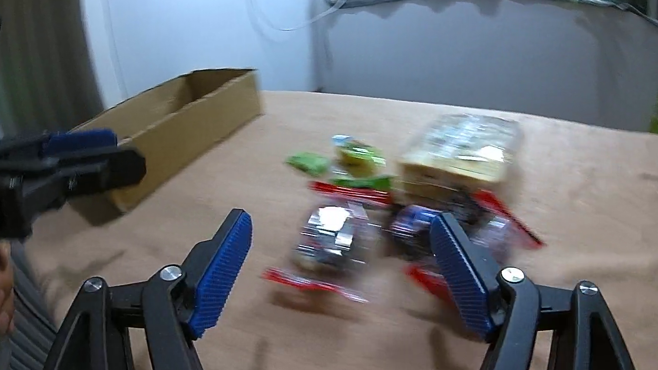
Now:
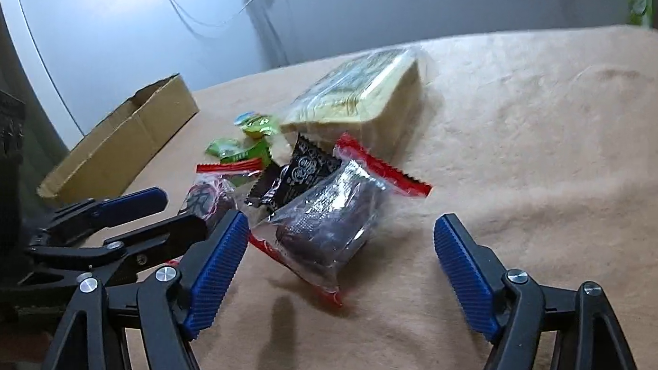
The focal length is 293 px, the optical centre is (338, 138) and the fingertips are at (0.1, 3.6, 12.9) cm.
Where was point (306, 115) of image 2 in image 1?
[435, 162]
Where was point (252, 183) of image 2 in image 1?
[386, 215]
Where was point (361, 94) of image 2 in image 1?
[483, 156]
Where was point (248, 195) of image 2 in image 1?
[385, 227]
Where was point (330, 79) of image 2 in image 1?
[444, 131]
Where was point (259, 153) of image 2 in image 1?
[385, 186]
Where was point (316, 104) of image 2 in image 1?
[445, 154]
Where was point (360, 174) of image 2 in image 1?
[510, 228]
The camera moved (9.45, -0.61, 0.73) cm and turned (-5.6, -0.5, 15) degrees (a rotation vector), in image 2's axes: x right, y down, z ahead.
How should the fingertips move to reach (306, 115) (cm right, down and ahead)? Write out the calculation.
In image 1: (435, 162)
Lens distortion: small
With the camera's turn undone = (435, 162) rotated by (5.6, 0.5, -15) degrees = (437, 107)
Shift in x = 437 − 306 = 131 px
Pixels from centre = 437 − 338 = 99 px
Depth = (focal length × move right − pixels from centre × move ahead) ÷ shift = (293 × 9.45 − 99 × 0.73) ÷ 131 = (2768.85 − 72.27) ÷ 131 = 2696.58 ÷ 131 = 20.6 cm
Right of the camera = (x − centre x) × depth ÷ focal length = (306 − 338) × 20.6 ÷ 293 = -2.2 cm
Down from the camera = (y − centre y) × depth ÷ focal length = (115 − 138) × 20.6 ÷ 293 = -1.6 cm
From the fingertips = (right, down, depth) − fingertips = (-2.2, -1.6, 20.6) − (0.1, 3.6, 12.9) = (-2.3, -5.2, 7.7) cm
Is that point where the fingertips would close? no
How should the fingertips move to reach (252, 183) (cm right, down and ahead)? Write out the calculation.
In image 1: (386, 215)
Lens distortion: small
With the camera's turn undone = (386, 215) rotated by (5.6, 0.5, -15) degrees = (402, 170)
Shift in x = 402 − 252 = 150 px
Pixels from centre = 402 − 338 = 64 px
Depth = (focal length × move right − pixels from centre × move ahead) ÷ shift = (293 × 9.45 − 64 × 0.73) ÷ 150 = (2768.85 − 46.72) ÷ 150 = 2722.13 ÷ 150 = 18.1 cm
Right of the camera ≈ -5.5 cm
Down from the camera ≈ 2.8 cm
From the fingertips = (right, down, depth) − fingertips = (-5.5, 2.8, 18.1) − (0.1, 3.6, 12.9) = (-5.6, -0.8, 5.2) cm
Is that point where the fingertips would close? no
